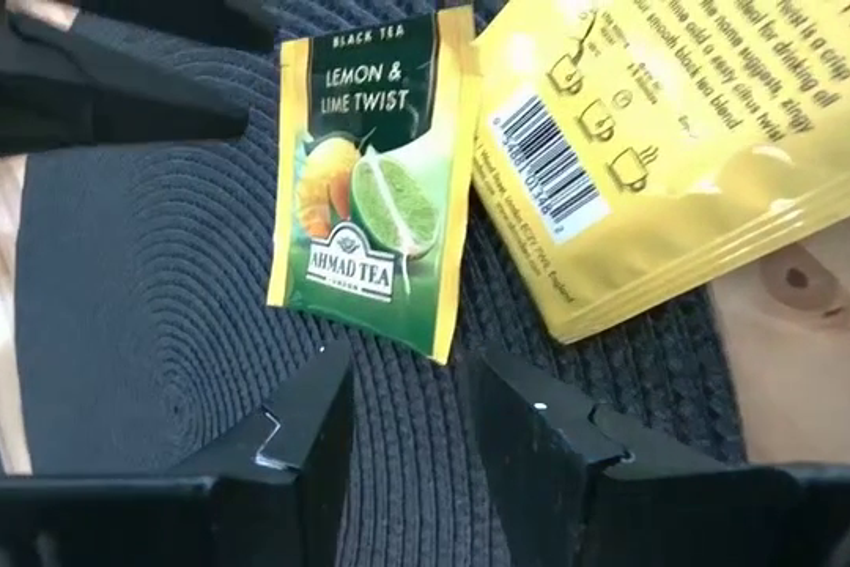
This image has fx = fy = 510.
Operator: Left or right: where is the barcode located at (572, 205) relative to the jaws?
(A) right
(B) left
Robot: A
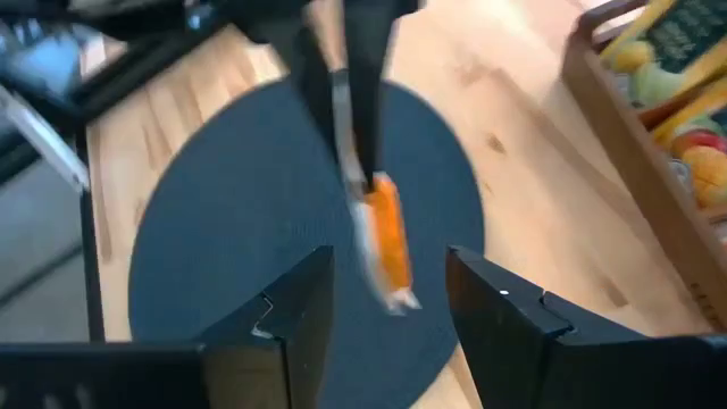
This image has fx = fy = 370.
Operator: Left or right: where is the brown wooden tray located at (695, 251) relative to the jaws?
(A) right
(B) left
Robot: A
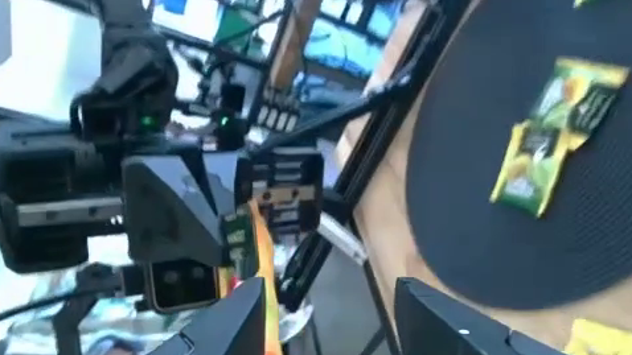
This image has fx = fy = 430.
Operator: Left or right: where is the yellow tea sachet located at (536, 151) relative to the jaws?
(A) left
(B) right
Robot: B
